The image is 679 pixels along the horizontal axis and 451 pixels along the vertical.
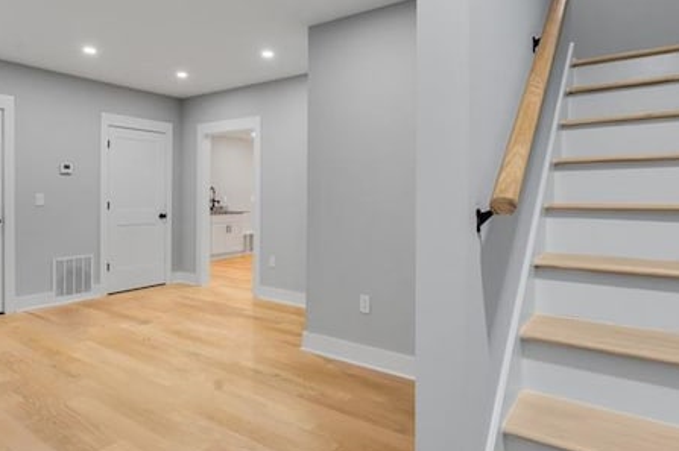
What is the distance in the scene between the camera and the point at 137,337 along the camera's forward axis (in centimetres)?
380

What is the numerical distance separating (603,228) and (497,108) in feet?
2.40

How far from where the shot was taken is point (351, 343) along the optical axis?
133 inches

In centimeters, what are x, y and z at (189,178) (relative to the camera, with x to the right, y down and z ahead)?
(-210, -66, 601)

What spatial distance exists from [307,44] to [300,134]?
51.3 inches

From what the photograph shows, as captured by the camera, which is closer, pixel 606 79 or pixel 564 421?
pixel 564 421

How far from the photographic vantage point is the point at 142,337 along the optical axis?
3800 mm

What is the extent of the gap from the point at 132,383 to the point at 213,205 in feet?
19.5

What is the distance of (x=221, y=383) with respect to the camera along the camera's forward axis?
115 inches

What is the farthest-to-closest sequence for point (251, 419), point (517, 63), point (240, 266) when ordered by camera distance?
point (240, 266) > point (251, 419) > point (517, 63)

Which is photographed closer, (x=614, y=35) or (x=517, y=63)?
(x=517, y=63)

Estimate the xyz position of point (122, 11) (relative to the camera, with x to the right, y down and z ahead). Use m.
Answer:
(-1.65, -1.63, 3.19)

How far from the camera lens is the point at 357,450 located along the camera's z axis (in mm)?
2193

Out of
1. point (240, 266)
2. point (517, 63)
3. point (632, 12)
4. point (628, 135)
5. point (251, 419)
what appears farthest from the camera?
point (240, 266)

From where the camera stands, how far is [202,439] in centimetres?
226

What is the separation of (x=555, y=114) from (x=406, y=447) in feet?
5.71

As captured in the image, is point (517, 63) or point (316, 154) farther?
point (316, 154)

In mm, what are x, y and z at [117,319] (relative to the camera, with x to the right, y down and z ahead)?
(-2208, 926, 4352)

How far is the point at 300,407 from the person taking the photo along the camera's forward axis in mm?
2608

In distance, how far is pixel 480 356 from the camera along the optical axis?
124 centimetres

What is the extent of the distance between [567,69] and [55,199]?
506 centimetres

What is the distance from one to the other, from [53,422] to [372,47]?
309cm

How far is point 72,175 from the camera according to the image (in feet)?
16.1
